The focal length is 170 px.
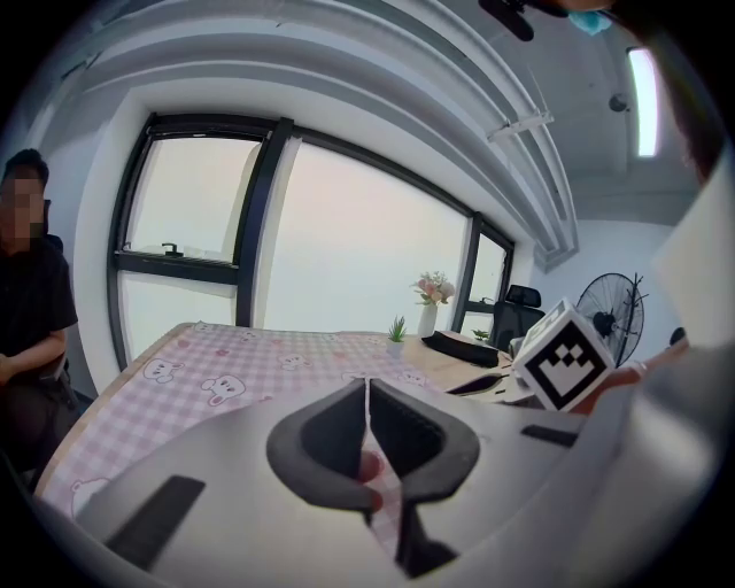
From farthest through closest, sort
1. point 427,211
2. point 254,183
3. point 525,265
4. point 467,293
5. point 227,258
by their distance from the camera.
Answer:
point 525,265, point 467,293, point 427,211, point 227,258, point 254,183

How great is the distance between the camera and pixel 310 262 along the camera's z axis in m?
0.99

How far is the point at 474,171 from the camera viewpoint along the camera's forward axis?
0.97 m

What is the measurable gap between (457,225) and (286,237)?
1.41m

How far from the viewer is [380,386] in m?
0.09

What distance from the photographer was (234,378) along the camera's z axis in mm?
298

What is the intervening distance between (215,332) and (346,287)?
0.76 meters

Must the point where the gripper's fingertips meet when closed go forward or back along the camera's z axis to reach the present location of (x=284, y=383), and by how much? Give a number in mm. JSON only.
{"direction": "forward", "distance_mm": 226}

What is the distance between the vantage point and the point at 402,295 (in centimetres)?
128.8

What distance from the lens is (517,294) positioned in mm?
1349

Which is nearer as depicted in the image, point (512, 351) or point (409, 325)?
point (512, 351)

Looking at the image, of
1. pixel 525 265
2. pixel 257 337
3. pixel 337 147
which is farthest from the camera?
pixel 525 265

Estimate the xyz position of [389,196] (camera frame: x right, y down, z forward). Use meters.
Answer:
(0.152, -0.671, 1.103)

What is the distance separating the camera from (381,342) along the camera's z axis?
0.69m

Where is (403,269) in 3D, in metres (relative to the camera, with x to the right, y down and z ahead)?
(0.264, -0.181, 1.253)

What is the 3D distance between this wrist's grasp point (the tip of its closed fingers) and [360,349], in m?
0.50

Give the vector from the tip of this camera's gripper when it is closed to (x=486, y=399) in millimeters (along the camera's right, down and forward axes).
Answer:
(112, 54, 30)

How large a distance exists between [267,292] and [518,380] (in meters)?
1.07

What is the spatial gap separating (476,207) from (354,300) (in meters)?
1.35

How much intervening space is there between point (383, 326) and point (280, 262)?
2.684 feet

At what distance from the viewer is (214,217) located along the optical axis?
0.72 m

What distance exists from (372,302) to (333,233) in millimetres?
524

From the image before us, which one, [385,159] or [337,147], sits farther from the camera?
[385,159]

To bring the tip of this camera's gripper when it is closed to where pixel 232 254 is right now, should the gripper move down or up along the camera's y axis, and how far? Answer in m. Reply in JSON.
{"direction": "up", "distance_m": 0.258}

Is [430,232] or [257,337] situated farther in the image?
[430,232]

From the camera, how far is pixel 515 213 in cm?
128.2

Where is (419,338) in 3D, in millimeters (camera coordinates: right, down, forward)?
(249, 213, 799)
